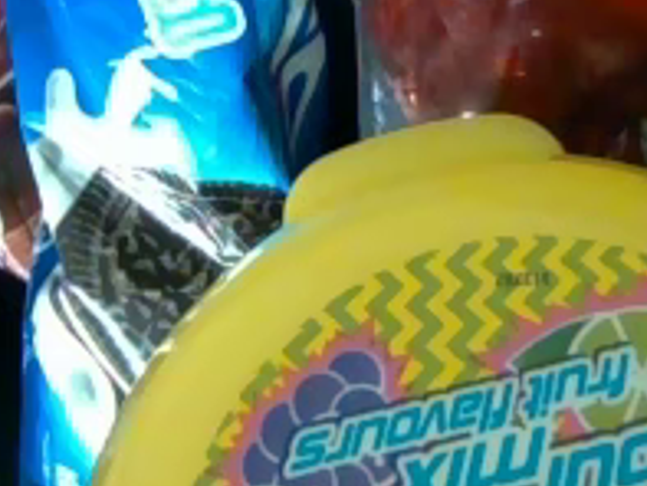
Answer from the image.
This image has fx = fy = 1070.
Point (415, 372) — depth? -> roughly 2.8 inches
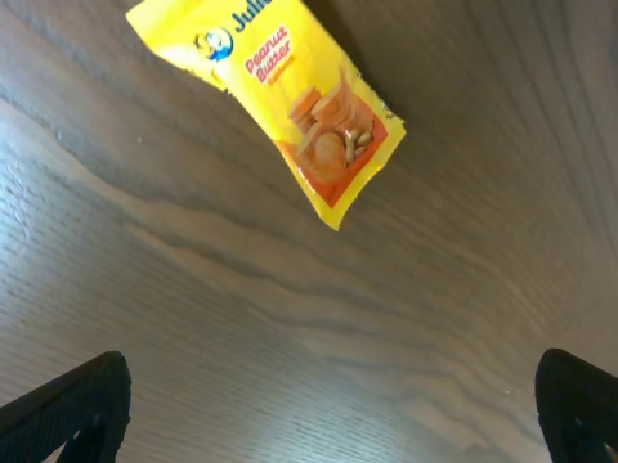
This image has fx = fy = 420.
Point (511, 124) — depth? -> roughly 9.6 inches
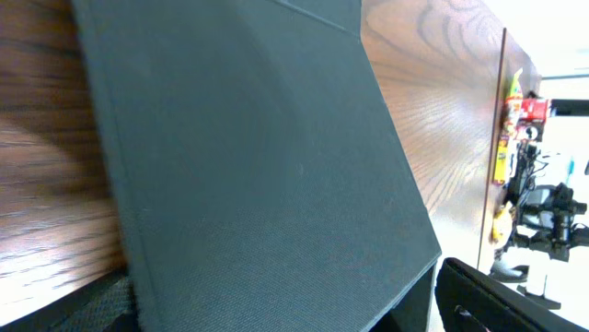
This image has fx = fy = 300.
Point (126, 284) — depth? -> roughly 3.1 inches
